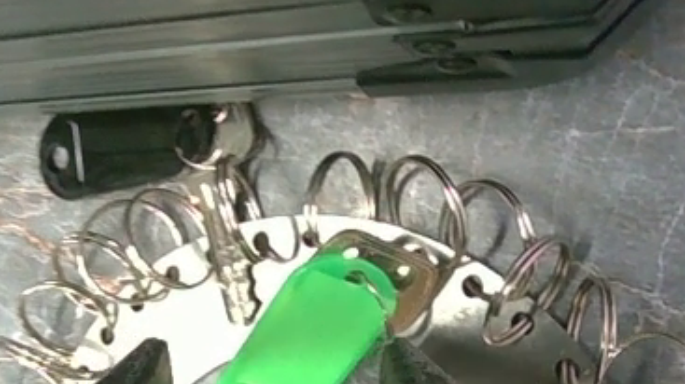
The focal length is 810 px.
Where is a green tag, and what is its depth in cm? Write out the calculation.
Location: (312, 340)
Edges: (261, 314), (347, 376)
Span in pixels = √((347 − 261)² + (376 − 314)²) = 106 px
True span ≈ 1.9 cm
Distance from the camera = focal length × true span / span in pixels = 810 × 1.9 / 106 = 14.5 cm
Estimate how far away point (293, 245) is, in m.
0.169
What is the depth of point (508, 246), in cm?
15.2
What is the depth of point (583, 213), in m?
0.146
